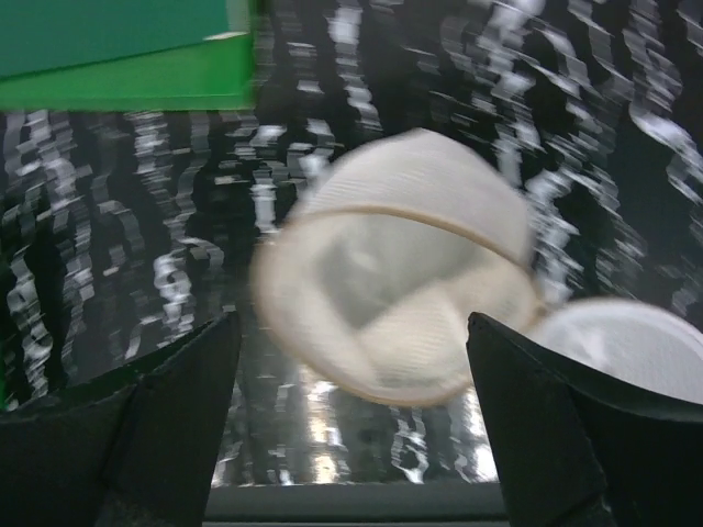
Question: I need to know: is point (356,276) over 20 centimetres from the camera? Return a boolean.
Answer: True

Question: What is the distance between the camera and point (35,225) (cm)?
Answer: It's 40.0 centimetres away.

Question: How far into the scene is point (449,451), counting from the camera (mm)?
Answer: That's 321 millimetres.

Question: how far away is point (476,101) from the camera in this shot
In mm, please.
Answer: I'd say 311 millimetres.

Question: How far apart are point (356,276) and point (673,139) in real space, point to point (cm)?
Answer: It comes to 23.6 centimetres.

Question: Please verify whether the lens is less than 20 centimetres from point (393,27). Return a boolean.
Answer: False

